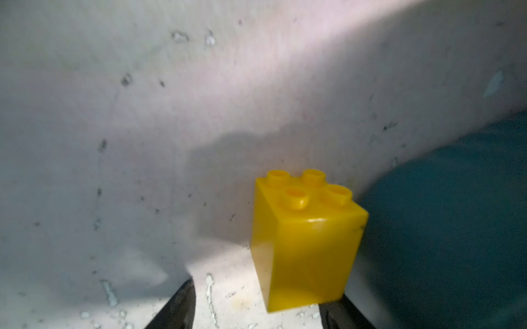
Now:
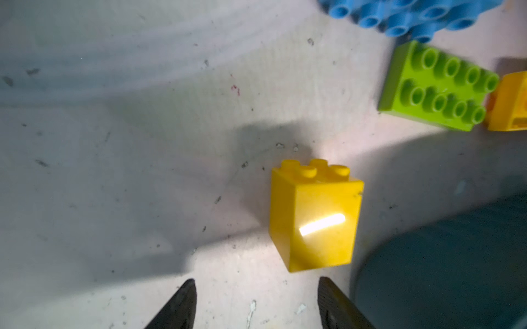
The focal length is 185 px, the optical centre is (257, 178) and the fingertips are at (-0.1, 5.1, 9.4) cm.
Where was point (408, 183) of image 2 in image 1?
[411, 86]
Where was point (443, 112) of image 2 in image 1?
out of view
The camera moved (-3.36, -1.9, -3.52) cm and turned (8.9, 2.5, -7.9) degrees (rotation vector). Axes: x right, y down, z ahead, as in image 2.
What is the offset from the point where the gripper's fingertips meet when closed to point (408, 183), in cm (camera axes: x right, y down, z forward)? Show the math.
Match in image 1: (411, 86)
Lens distortion: small, but non-square pixels can throw off triangulation
Depth ≈ 12.6 cm
Right of the camera = (x - centre x) × depth / focal length = (408 - 257) × 12.6 / 185 = 10.3 cm
Down from the camera = (y - centre y) × depth / focal length = (183 - 178) × 12.6 / 185 = 0.3 cm
Offset = (right, down, depth) - fingertips = (10.3, 0.3, 12.6) - (-0.1, 5.1, 9.4) = (10.4, -4.8, 3.2) cm
If I closed now, would that point be between the fingertips? no
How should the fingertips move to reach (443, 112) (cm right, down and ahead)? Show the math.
Match in image 1: out of view, so can't triangulate
Depth ≈ 10.6 cm
Right of the camera ≈ 10.7 cm
Down from the camera ≈ -3.6 cm
Offset = (right, down, depth) - fingertips = (10.7, -3.6, 10.6) - (-0.1, 5.1, 9.4) = (10.8, -8.7, 1.2) cm
If I closed now, would that point be between the fingertips? no
